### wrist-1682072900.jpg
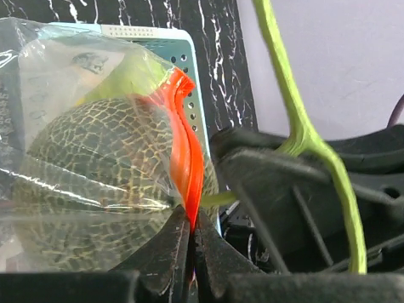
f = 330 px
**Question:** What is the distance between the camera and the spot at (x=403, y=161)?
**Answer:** I'd say 17.8 cm.

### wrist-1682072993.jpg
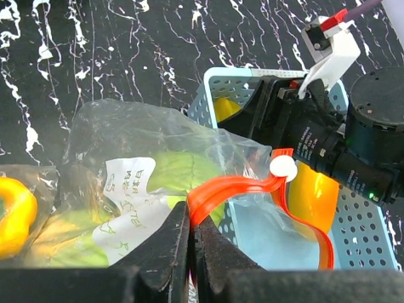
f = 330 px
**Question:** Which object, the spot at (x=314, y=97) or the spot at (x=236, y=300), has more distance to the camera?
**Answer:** It's the spot at (x=314, y=97).

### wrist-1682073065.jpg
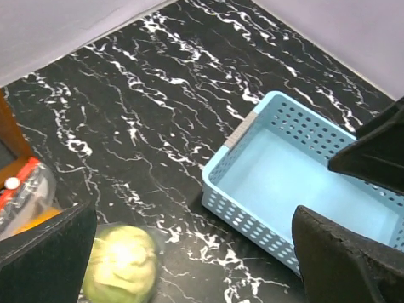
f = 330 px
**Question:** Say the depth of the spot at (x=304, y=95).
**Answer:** 65.5 cm from the camera.

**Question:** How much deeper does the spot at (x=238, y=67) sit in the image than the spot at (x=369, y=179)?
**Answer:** Something like 36.5 cm.

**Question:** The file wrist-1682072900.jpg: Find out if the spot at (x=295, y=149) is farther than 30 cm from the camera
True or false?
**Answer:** False

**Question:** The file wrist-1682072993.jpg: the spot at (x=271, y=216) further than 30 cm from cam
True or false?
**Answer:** True

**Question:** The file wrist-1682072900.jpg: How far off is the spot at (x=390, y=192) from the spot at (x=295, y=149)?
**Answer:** 5.2 cm

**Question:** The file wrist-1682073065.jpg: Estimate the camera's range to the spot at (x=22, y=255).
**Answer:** About 8.6 cm from the camera.

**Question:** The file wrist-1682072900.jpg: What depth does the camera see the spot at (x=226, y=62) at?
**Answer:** 65.8 cm.

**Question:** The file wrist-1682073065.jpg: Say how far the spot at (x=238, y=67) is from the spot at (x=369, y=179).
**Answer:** Somewhere around 41.9 cm.

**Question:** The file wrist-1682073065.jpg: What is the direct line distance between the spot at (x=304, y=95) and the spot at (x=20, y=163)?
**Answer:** About 50.9 cm, straight-line.

